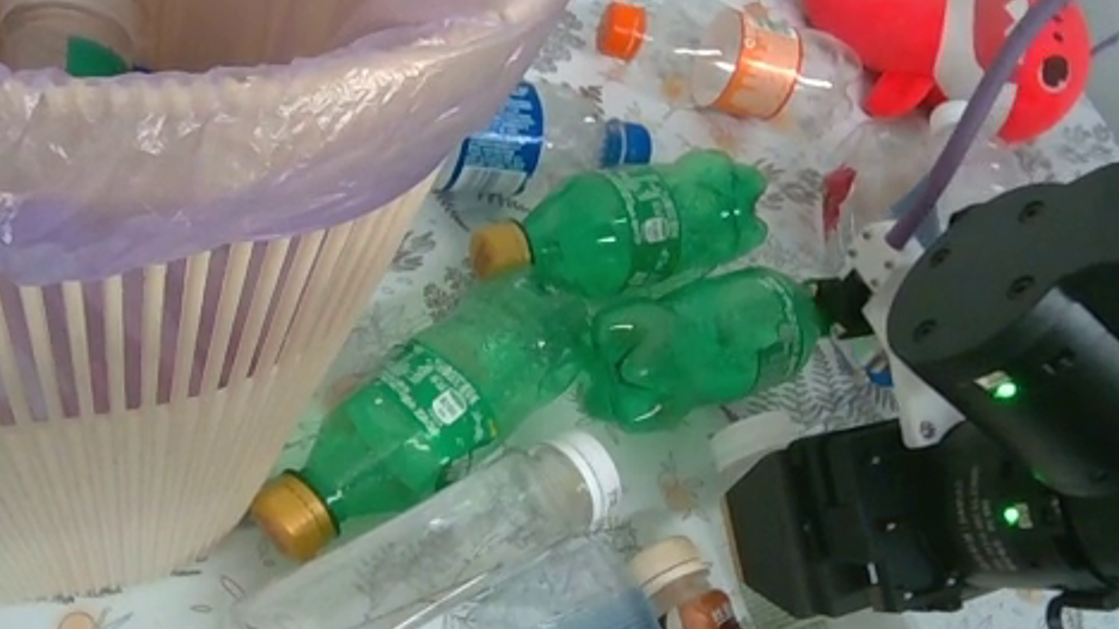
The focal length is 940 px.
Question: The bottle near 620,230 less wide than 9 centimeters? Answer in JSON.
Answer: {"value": true}

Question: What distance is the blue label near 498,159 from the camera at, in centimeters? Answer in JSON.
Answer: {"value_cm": 44.9}

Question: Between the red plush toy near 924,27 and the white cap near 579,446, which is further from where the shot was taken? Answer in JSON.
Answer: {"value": "red plush toy"}

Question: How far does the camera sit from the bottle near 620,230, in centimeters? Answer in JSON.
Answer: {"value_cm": 43.9}

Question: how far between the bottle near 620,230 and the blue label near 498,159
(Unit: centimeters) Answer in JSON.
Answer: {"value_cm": 6.8}

